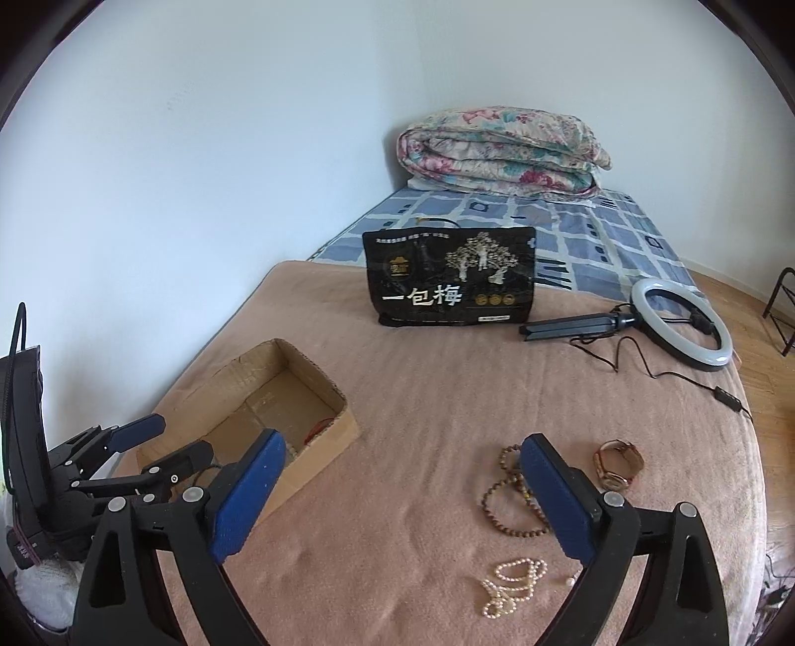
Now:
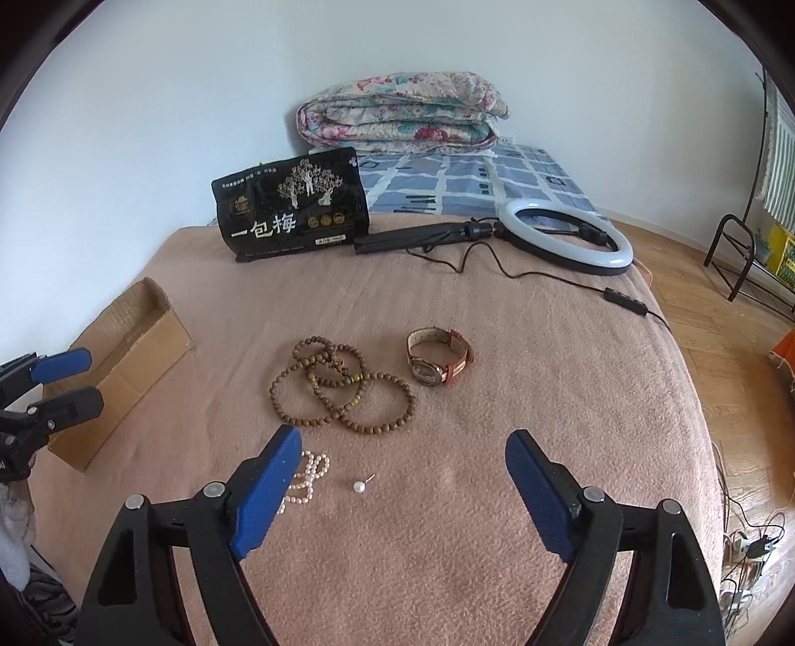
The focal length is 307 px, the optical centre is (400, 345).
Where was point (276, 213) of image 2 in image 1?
[439, 283]
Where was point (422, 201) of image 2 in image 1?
[555, 269]
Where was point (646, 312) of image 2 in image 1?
[740, 408]
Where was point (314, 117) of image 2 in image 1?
[416, 145]
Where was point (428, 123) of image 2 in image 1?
[533, 166]
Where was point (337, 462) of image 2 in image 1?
[551, 565]
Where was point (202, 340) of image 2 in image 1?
[371, 429]
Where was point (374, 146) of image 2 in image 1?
[478, 184]
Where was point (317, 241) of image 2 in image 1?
[480, 318]
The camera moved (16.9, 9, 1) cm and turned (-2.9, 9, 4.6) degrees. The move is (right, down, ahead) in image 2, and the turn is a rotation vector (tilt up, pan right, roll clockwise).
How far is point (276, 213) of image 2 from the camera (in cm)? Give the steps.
In image 1: (439, 283)
Lens distortion: too large to triangulate
Estimated depth: about 40.6 cm
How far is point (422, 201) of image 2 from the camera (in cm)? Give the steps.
In image 1: (555, 269)
Lens distortion: too large to triangulate
Estimated depth: about 59.1 cm
